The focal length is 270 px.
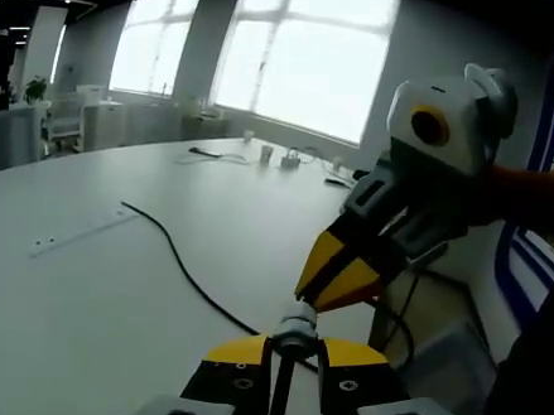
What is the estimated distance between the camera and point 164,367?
0.27 metres

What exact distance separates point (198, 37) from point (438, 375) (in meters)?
3.60

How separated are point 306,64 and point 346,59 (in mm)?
401

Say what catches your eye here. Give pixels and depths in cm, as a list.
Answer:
- gland (297, 321): 11.9 cm

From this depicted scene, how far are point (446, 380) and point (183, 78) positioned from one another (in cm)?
354.8

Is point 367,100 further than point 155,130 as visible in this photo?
Yes

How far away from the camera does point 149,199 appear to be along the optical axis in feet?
2.27

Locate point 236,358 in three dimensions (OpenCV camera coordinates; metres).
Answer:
(-0.016, 0.057, 0.088)

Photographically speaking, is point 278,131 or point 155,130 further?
point 278,131

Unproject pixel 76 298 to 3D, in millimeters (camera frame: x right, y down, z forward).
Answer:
(-317, 136, 312)

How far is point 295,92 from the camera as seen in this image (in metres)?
2.45

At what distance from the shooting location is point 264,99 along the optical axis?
2611 mm

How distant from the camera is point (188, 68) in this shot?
2873mm

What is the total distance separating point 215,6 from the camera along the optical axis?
8.336 feet

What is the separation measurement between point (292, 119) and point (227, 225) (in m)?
2.09

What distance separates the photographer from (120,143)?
3.13 meters

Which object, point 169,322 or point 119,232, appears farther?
point 119,232

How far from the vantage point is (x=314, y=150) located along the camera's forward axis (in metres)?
2.40
